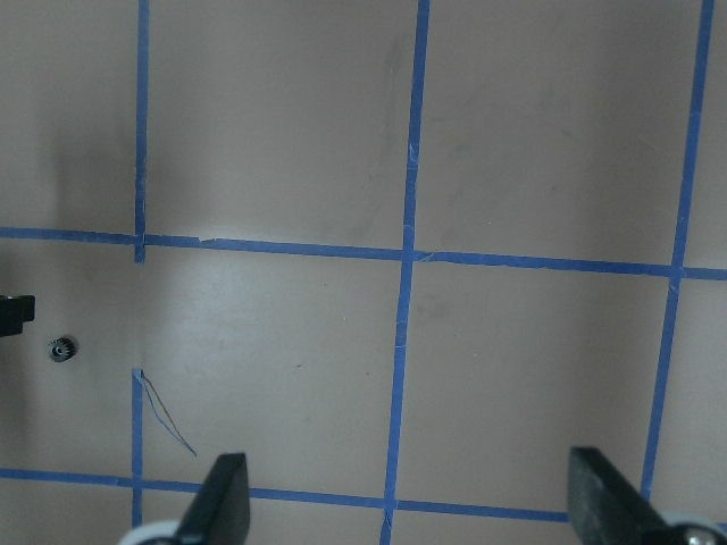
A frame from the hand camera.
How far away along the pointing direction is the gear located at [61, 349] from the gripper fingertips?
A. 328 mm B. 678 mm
A

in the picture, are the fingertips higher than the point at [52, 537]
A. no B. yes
B

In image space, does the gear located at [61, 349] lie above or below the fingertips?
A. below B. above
B

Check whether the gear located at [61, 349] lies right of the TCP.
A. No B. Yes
A

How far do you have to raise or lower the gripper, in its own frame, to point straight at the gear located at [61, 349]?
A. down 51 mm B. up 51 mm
A

